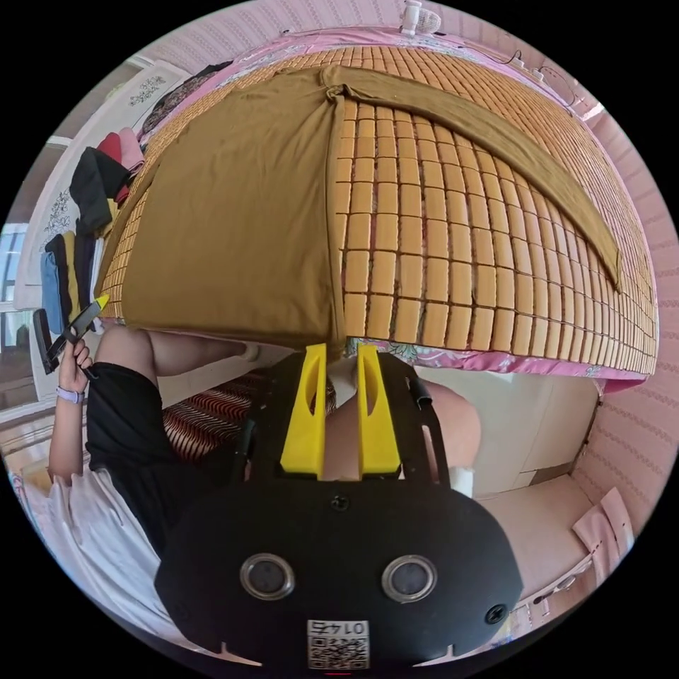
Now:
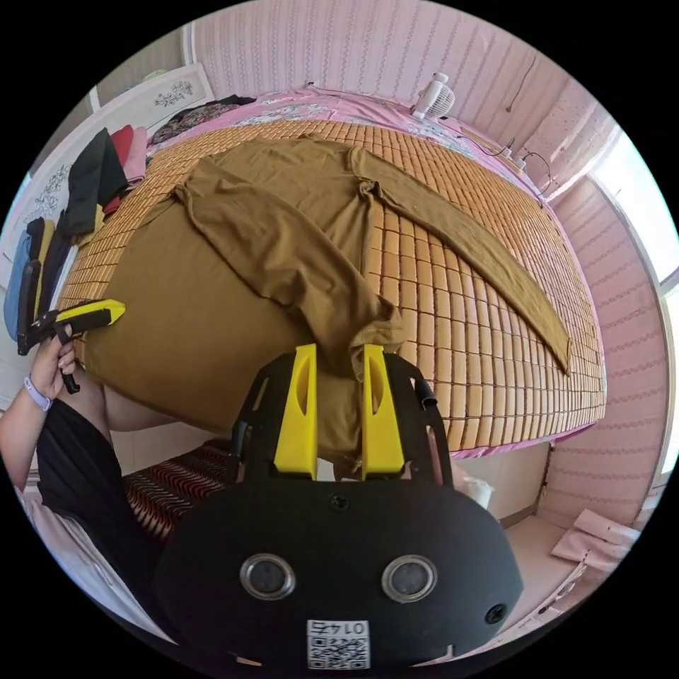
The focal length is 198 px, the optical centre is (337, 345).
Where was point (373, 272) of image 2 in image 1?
[343, 157]
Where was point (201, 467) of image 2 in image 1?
[238, 392]
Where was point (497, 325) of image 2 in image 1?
[515, 201]
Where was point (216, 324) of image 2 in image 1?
[208, 244]
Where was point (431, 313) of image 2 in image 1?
[417, 184]
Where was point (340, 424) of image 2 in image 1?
[311, 308]
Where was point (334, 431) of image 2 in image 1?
[306, 316]
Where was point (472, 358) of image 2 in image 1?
[479, 233]
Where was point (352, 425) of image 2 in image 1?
[323, 308]
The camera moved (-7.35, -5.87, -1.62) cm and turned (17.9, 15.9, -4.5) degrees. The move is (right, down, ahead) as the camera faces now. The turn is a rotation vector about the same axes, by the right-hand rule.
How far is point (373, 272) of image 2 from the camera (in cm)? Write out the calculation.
Same point in image 1: (343, 157)
Lens distortion: too large to triangulate
Estimated depth ≈ 22.6 cm
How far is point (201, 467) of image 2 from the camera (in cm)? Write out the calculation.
Same point in image 1: (238, 392)
Lens distortion: too large to triangulate
Estimated depth ≈ 34.7 cm
